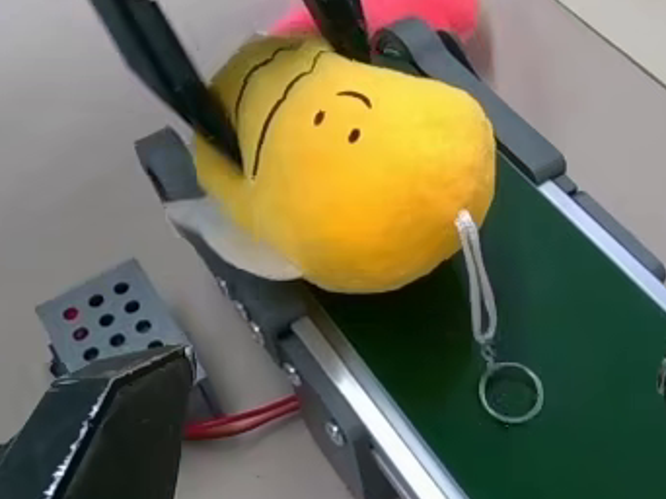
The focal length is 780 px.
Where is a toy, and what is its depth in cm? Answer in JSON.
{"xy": [355, 174], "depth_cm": 17.4}
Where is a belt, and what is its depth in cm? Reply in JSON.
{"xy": [579, 449], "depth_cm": 19.4}
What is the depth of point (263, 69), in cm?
20.7
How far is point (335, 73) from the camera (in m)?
0.187
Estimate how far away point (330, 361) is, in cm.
21.1
